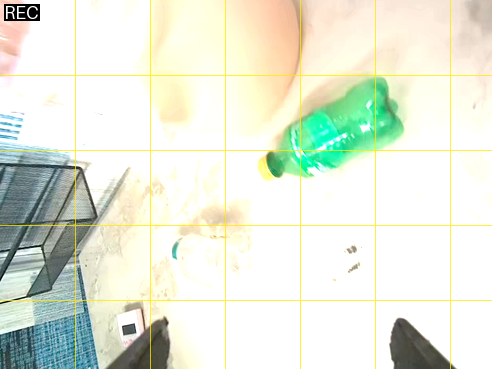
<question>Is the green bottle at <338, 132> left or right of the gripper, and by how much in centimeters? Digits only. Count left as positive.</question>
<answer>-5.9</answer>
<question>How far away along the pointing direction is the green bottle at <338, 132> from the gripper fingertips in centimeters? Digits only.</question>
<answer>18.1</answer>
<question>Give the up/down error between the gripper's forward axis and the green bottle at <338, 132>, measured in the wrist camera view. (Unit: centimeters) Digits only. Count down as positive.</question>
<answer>-2.1</answer>
